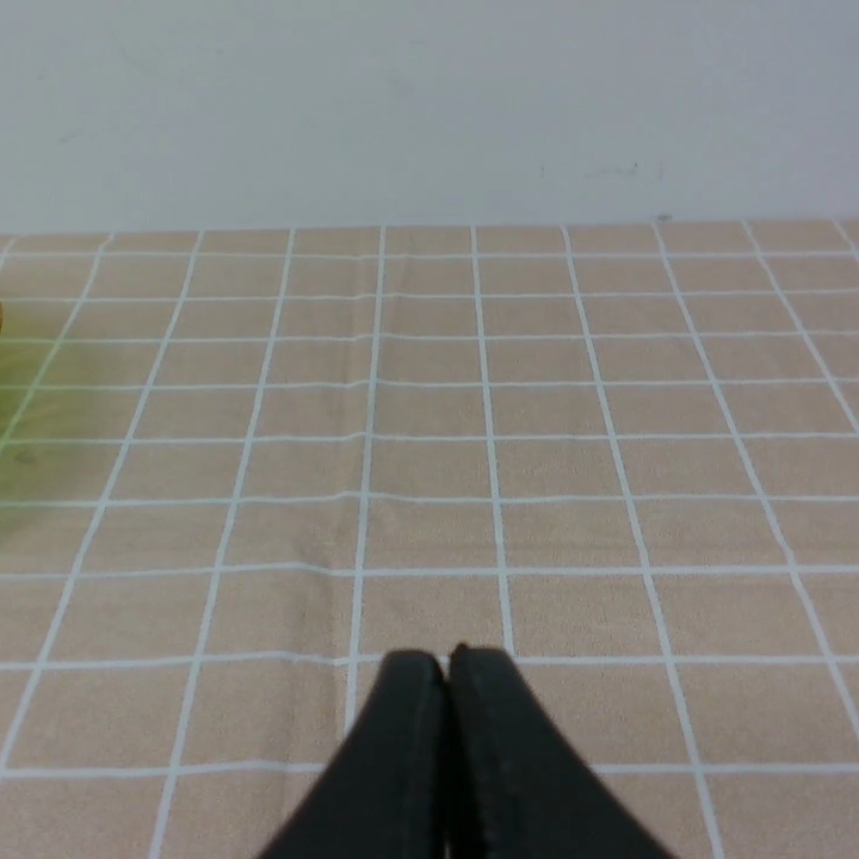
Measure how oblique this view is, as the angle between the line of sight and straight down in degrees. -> 55
